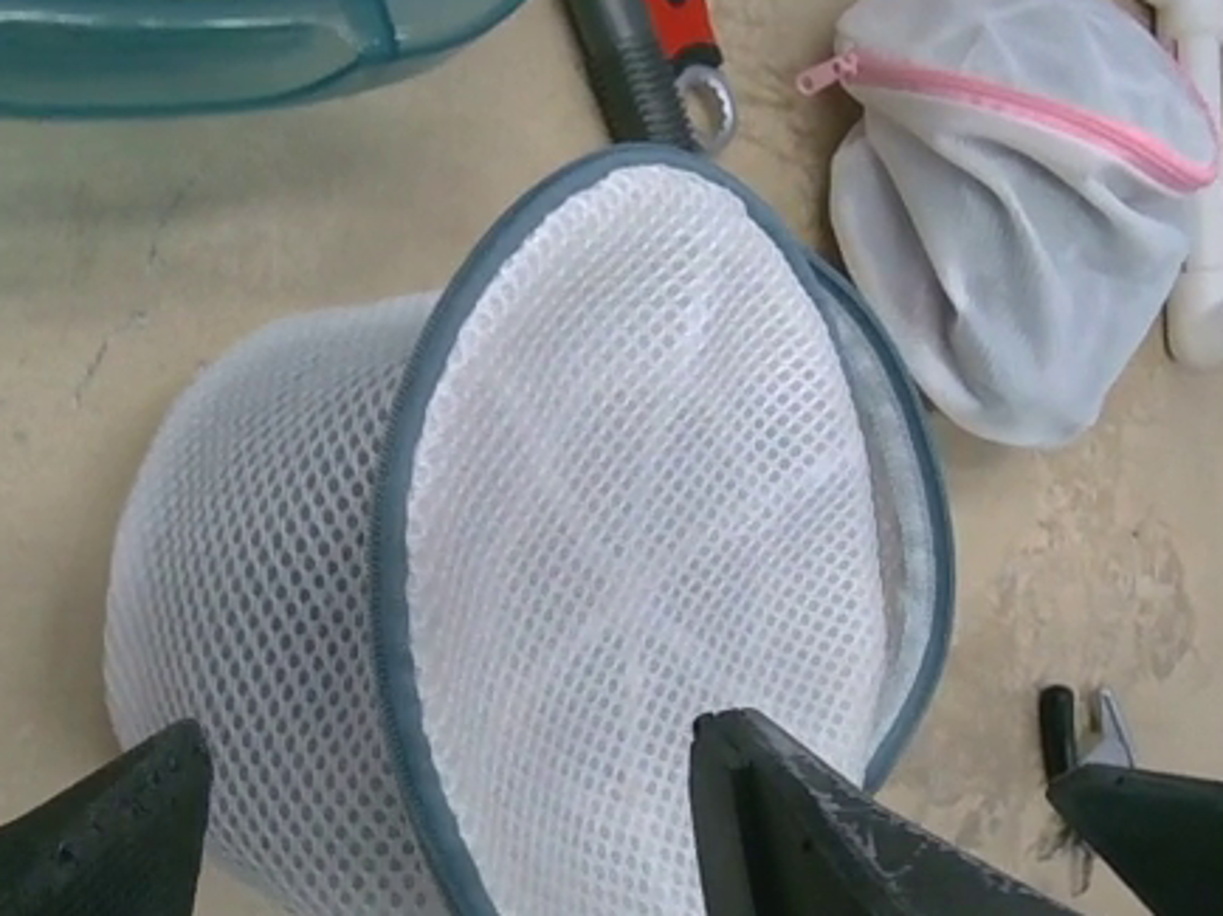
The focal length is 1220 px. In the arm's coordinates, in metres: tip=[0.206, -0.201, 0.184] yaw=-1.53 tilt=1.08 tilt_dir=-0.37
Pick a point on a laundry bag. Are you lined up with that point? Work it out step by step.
Laundry bag: pixel (536, 508)
Going straight down, the gripper lands at: (366, 729)
Error right in the image: about 0.040 m
Error up in the image: about 0.035 m
Image right, in the arm's axes = (cos(yaw), sin(yaw)) = (cos(-1.53), sin(-1.53)) = (0.041, -0.999)
Image up, in the arm's axes = (-sin(yaw), cos(yaw)) = (0.999, 0.041)
Move = error right * image right + error up * image up = 0.040 * (0.041, -0.999) + 0.035 * (0.999, 0.041) = (0.037, -0.039) m
New position = tip + move = (0.206, -0.201) + (0.037, -0.039) = (0.243, -0.240) m
Distance to move = sqrt(0.037^2 + (-0.039)^2) = 0.054 m
Lined up (within 0.02 m)? 0.054 >= 0.02, so no
